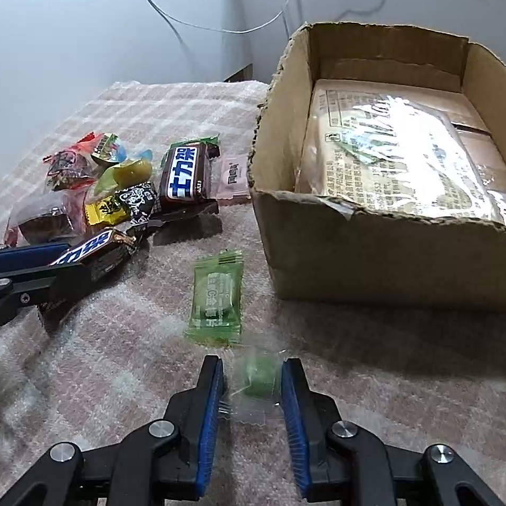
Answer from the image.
Across the image, toward the green packet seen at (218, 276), which way does the cardboard box seen at (326, 250) need to go? Left or right?
Left

If someone dragged the cardboard box seen at (326, 250) to the green packet, would that drag bring the object closer to the camera or farther from it?
Farther

Quick one: the green packet narrower than 0.06 metres?
Yes

